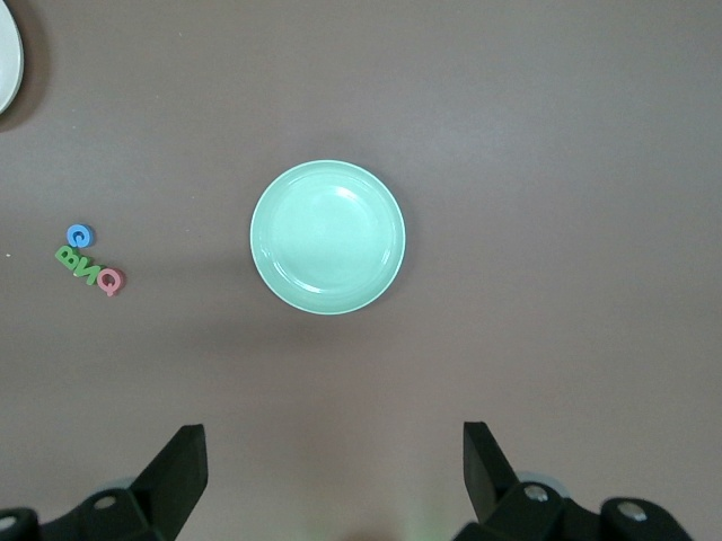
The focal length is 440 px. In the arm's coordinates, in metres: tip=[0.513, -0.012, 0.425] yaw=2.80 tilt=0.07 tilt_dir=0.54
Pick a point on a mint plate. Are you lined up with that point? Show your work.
Mint plate: pixel (327, 237)
Spot straight below the gripper: (366, 262)
Gap right in the picture ≈ -0.051 m
Gap up in the picture ≈ 0.035 m
Picture right, in the arm's axes = (cos(yaw), sin(yaw)) = (cos(2.80), sin(2.80)) = (-0.942, 0.335)
Picture up, in the arm's axes = (-sin(yaw), cos(yaw)) = (-0.335, -0.942)
Move = gap right × picture right + gap up × picture up = -0.051 × (-0.942, 0.335) + 0.035 × (-0.335, -0.942) = (0.036, -0.050) m
Target = tip + move = (0.513, -0.012) + (0.036, -0.050) = (0.549, -0.062) m
Length of the move = √(0.036² + (-0.050)²) = 0.062 m
Lined up (within 0.02 m)? 0.062 ≥ 0.02, so no
